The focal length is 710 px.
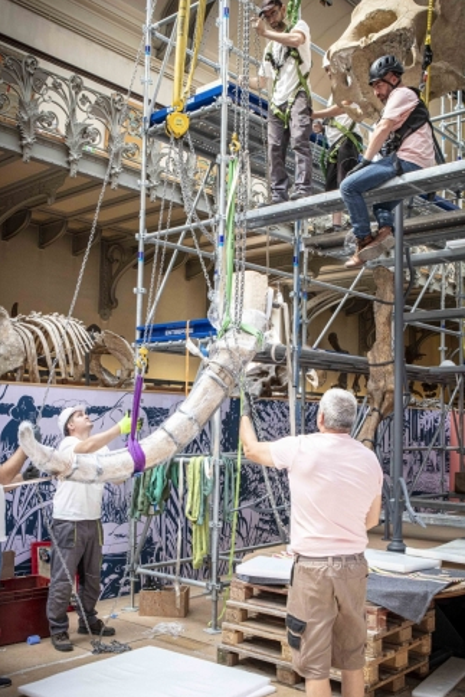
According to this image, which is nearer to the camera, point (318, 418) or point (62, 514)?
point (318, 418)

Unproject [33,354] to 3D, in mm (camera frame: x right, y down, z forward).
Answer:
(-2350, 79, 8374)

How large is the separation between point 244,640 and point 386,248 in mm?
3616

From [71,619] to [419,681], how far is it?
11.2ft

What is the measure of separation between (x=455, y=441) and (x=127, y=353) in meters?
7.86

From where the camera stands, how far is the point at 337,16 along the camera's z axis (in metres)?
17.6

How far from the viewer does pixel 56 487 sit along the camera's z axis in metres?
7.16

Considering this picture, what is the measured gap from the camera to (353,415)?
4156mm

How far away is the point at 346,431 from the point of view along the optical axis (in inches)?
161

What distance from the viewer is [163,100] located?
1597 centimetres

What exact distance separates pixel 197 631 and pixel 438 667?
7.32ft

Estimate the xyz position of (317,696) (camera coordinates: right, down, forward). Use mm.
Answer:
(451, 1846, 3697)

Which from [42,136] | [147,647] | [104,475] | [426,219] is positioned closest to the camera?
[104,475]

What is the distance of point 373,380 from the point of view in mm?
8359

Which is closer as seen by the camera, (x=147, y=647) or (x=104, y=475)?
(x=104, y=475)

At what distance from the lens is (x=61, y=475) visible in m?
2.79

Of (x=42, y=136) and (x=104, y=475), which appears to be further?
(x=42, y=136)

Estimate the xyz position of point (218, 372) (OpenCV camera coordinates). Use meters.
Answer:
(-0.07, 0.11, 3.35)

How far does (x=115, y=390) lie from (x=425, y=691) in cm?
466

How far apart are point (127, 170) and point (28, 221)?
2.57 metres

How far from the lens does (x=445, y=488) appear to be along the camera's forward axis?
46.5 feet

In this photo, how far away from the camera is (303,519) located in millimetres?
3941

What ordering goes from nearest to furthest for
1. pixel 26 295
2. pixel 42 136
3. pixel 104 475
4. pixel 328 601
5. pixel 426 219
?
pixel 104 475, pixel 328 601, pixel 426 219, pixel 42 136, pixel 26 295
